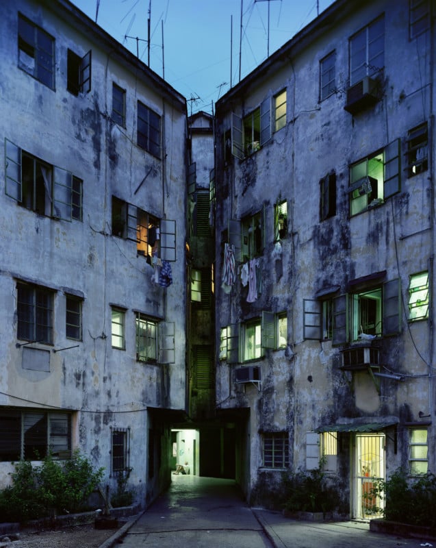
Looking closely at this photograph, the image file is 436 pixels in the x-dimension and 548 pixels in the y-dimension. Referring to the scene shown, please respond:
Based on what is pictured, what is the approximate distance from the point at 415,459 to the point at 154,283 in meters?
10.6

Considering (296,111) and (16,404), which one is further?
(296,111)

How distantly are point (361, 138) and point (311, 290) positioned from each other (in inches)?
186

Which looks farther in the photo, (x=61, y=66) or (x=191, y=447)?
(x=191, y=447)

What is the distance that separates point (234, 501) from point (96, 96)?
48.6ft

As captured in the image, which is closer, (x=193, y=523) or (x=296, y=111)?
(x=193, y=523)

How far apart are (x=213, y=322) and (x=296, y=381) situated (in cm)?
913

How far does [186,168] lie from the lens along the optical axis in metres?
25.0

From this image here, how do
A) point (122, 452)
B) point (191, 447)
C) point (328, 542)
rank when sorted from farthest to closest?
point (191, 447), point (122, 452), point (328, 542)

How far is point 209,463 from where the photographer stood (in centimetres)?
3762

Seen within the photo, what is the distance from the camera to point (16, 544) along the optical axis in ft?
44.5

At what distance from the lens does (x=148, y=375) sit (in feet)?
70.9

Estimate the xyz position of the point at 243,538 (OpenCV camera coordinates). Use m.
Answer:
(0.57, 5.95, 14.64)

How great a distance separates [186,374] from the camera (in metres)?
24.0

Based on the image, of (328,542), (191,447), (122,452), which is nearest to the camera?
(328,542)

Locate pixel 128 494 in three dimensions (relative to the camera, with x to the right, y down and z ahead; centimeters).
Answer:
(-271, 664, 1966)

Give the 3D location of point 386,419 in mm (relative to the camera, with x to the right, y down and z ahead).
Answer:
(4229, 3653, 16359)

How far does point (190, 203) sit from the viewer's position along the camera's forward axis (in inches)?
1125

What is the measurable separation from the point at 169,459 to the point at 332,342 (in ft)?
53.8

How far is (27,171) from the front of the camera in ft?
58.8

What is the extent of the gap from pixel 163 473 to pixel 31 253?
13.8 m

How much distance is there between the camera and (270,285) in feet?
71.6

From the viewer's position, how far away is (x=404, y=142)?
16781mm
